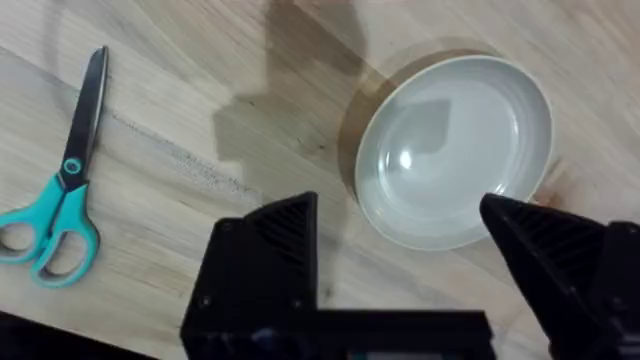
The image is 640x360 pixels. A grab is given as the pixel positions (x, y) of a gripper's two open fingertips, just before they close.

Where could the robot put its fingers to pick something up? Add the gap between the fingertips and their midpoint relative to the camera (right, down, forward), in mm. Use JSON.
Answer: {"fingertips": [[368, 234], [390, 214]], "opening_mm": 29, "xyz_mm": [59, 39, 348]}

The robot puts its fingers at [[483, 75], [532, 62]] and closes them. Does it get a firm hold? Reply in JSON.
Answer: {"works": false, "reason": "slips"}

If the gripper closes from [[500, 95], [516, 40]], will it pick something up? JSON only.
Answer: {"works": true}

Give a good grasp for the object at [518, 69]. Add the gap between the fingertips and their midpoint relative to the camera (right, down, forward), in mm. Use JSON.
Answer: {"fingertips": [[491, 84], [508, 46]], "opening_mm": 31, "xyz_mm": [150, -97, 299]}

